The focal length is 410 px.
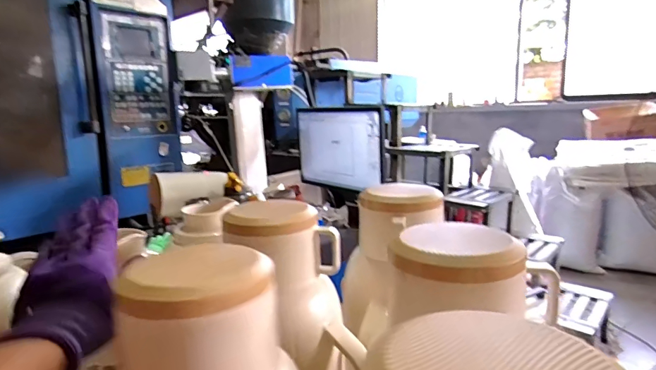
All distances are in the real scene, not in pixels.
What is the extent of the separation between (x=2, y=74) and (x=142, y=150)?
1.705 ft

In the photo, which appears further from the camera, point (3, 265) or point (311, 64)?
point (311, 64)

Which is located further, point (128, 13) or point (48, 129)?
point (128, 13)

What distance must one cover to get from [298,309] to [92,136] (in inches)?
56.45

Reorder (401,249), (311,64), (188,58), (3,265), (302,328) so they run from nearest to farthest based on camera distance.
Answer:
(401,249), (302,328), (3,265), (188,58), (311,64)

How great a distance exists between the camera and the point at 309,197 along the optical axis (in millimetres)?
2415

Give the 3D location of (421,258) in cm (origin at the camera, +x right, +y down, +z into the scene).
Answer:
(7.0, 5.4, 30.6)

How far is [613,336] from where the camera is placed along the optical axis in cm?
220.7

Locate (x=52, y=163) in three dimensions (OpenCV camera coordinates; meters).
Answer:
(-0.980, -0.077, 1.460)

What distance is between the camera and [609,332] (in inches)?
87.84

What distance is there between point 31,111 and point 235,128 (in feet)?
2.275

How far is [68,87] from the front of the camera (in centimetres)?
144.7

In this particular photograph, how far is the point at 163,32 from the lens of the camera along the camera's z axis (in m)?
1.690

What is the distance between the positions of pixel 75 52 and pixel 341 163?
3.288 ft

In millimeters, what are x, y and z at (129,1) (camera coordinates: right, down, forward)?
(-760, -704, 1571)

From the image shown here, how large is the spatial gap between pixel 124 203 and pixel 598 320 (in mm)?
2458

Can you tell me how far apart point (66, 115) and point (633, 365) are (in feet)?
9.397

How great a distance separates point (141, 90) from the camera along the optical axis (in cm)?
167.0

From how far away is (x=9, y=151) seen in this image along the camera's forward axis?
1.361m

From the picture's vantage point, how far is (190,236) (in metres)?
0.586

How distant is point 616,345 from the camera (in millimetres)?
2151

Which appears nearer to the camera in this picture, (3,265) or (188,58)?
(3,265)

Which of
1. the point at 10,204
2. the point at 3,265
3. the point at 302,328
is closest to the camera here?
the point at 302,328
